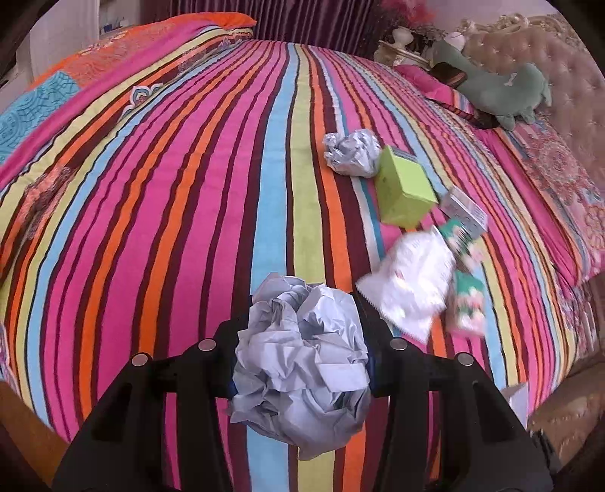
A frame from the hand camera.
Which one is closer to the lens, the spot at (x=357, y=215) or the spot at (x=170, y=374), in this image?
The spot at (x=170, y=374)
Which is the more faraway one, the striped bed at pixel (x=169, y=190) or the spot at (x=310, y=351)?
The striped bed at pixel (x=169, y=190)
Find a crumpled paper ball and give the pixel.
(x=302, y=360)
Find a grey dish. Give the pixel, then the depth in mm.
No grey dish in this image
